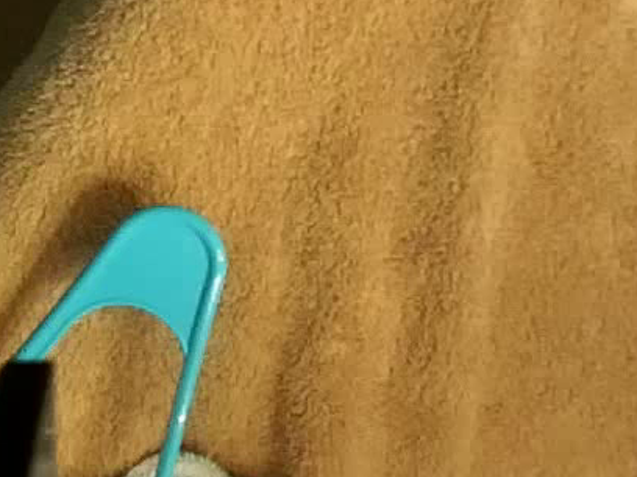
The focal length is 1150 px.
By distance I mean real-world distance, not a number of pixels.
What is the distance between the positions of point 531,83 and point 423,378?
12.8cm

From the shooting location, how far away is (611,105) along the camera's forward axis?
49.8cm

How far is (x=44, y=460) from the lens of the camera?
14.2cm

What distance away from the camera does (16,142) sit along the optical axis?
409 millimetres

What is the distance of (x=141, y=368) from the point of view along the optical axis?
0.441 metres

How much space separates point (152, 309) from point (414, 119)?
131 mm

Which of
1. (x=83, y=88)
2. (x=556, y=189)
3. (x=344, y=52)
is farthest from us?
(x=556, y=189)

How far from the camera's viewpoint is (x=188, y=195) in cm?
43.6

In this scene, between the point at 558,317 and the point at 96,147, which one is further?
the point at 558,317

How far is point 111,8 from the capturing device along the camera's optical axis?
41.1 cm

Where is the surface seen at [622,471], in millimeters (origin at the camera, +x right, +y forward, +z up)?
(134, 537, -105)

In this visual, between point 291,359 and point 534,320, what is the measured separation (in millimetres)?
109

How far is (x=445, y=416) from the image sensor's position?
49.8 centimetres

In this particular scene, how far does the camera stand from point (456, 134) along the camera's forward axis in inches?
18.63

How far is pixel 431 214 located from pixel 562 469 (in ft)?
0.452

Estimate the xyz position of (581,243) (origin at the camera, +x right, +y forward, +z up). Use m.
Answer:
(0.108, 0.505, -0.003)

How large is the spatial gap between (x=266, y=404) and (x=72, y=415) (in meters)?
0.080

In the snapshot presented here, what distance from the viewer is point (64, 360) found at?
1.411 feet

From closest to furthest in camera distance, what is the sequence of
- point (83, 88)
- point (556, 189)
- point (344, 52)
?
point (83, 88), point (344, 52), point (556, 189)

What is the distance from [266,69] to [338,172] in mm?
51

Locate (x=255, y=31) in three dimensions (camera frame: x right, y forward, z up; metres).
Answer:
(-0.025, 0.434, 0.077)

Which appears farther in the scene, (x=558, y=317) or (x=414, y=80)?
(x=558, y=317)

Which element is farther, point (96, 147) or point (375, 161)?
point (375, 161)
